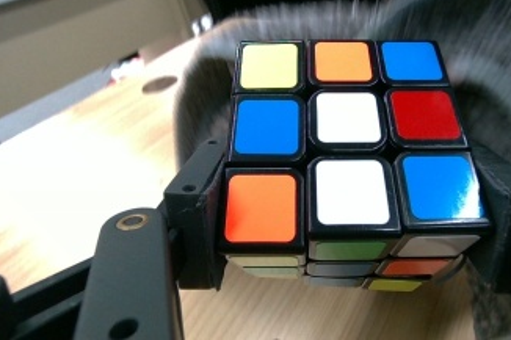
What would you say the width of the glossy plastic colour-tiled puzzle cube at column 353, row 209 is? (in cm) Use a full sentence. The glossy plastic colour-tiled puzzle cube at column 353, row 209 is roughly 6.0cm across.
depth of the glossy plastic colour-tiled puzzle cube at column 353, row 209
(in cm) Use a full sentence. In camera coordinates, the glossy plastic colour-tiled puzzle cube at column 353, row 209 has a depth of 7.6cm.
